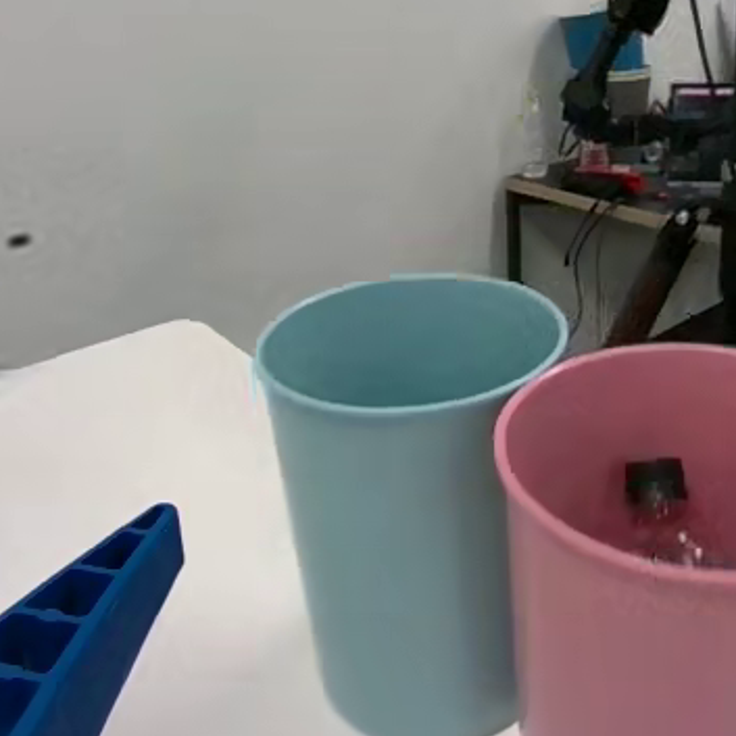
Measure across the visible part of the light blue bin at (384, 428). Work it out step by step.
Real span ≈ 26.3 cm
Opposite edges: (360, 728), (421, 275)
Span in the image = √((421 − 360)² + (728 − 275)²) = 457 px
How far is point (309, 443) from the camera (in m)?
0.383
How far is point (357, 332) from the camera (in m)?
0.499
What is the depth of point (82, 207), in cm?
138.7
